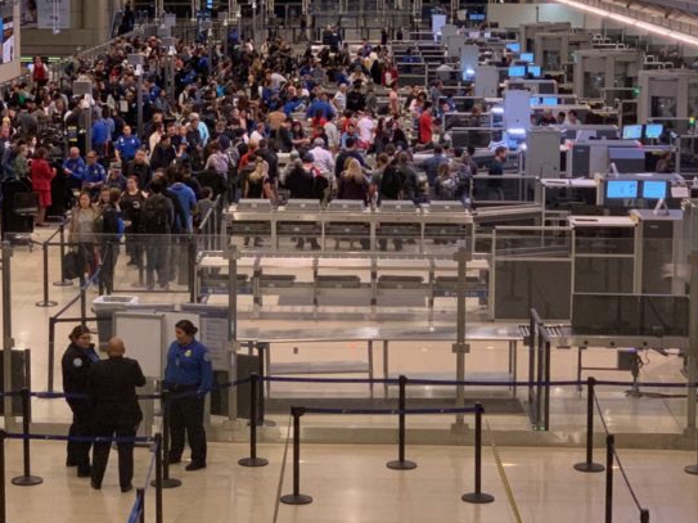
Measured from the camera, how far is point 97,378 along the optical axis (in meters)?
11.8

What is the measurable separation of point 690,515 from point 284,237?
15.1ft

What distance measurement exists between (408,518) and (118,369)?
2195 millimetres

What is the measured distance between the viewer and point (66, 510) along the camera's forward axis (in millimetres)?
11461

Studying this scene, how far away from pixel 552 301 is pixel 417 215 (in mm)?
2282

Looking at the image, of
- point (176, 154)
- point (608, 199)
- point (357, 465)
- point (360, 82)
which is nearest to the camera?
point (357, 465)

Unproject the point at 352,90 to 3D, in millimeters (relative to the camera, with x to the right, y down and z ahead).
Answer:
(77, -3384, 34358)

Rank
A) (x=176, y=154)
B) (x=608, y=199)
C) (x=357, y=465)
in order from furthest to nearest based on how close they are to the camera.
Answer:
1. (x=176, y=154)
2. (x=608, y=199)
3. (x=357, y=465)

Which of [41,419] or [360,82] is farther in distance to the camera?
[360,82]

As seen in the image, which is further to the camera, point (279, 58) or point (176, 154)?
point (279, 58)

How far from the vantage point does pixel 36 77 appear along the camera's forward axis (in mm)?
36958

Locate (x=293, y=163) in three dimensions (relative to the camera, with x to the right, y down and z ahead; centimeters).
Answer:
(-71, -126, 2238)

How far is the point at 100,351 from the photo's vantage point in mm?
13810

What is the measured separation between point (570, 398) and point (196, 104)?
60.1 ft

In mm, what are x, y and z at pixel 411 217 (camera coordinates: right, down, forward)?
(591, -412, 16393)

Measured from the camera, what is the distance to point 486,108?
103 ft

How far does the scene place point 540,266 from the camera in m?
14.7

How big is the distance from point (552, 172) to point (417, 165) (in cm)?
191

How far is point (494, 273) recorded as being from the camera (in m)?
14.5

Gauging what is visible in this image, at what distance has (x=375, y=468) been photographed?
41.8 ft

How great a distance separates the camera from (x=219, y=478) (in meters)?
12.4

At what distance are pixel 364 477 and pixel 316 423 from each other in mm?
1211

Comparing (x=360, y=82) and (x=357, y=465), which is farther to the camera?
(x=360, y=82)
